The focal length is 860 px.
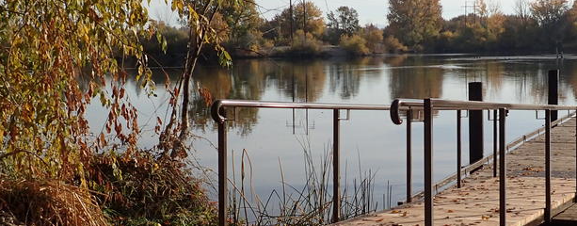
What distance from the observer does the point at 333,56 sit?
5436cm

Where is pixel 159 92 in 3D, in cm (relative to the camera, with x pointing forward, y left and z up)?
(2686, 388, 60)

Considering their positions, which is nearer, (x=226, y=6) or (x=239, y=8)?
(x=239, y=8)

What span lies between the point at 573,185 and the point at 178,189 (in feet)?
12.2

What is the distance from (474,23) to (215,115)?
6561 cm

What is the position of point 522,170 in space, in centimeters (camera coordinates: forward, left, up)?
(969, -268, -66)

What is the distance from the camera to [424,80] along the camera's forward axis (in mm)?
32731

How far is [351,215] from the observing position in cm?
839

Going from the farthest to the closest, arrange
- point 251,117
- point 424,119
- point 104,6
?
point 251,117 > point 104,6 > point 424,119

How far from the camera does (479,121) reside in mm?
12446

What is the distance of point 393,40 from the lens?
2565 inches

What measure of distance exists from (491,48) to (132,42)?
197ft

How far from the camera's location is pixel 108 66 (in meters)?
6.10

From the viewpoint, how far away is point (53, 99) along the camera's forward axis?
5546 millimetres

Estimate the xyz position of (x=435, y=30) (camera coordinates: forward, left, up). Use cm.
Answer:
(6599, -1127, 634)

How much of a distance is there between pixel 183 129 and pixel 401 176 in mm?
5727

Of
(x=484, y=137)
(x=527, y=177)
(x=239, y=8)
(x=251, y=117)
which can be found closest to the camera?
(x=239, y=8)

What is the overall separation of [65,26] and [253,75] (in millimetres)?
32597

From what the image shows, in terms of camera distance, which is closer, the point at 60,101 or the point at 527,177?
the point at 60,101

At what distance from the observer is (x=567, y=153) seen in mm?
11636

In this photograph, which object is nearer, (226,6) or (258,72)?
(226,6)

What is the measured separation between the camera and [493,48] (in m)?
63.6

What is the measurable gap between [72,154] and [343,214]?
10.4 feet
